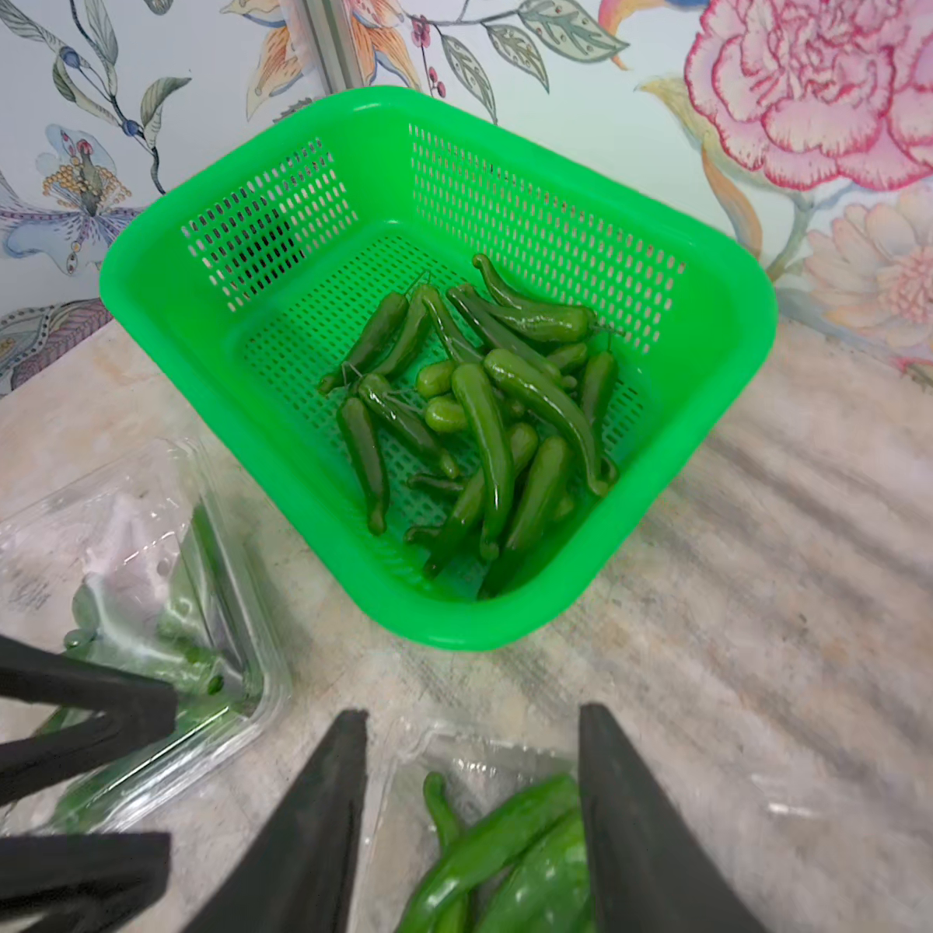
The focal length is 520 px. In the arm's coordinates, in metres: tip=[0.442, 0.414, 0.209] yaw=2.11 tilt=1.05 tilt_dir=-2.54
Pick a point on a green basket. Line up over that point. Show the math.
Green basket: pixel (534, 209)
Spot straight below the gripper: (515, 790)
Error right in the image ~ 0.029 m
Error up in the image ~ 0.316 m
Image right, in the arm's axes = (cos(yaw), sin(yaw)) = (cos(2.11), sin(2.11)) = (-0.513, 0.858)
Image up, in the arm's axes = (-sin(yaw), cos(yaw)) = (-0.858, -0.513)
Move = error right * image right + error up * image up = 0.029 * (-0.513, 0.858) + 0.316 * (-0.858, -0.513) = (-0.286, -0.137) m
Target = tip + move = (0.442, 0.414) + (-0.286, -0.137) = (0.156, 0.277) m
Distance to move = sqrt((-0.286)**2 + (-0.137)**2) = 0.317 m
Lined up to begin with (within 0.02 m)? 0.317 >= 0.02, so no
